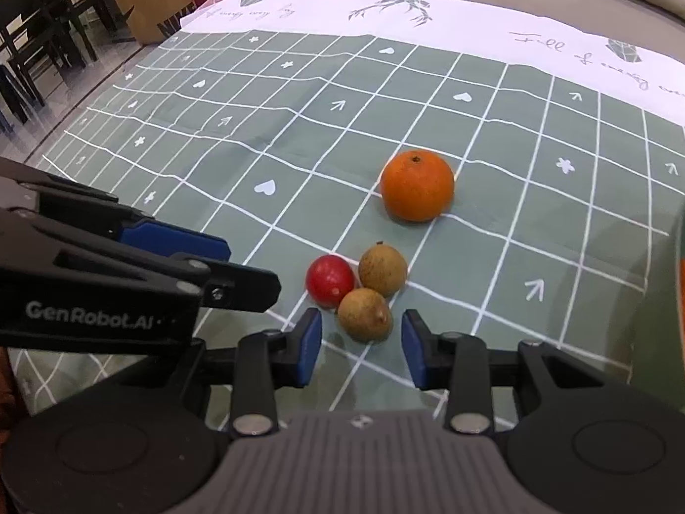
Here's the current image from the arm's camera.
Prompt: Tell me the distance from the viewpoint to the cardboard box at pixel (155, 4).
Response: 1360 millimeters

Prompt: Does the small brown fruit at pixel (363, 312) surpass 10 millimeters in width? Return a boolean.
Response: True

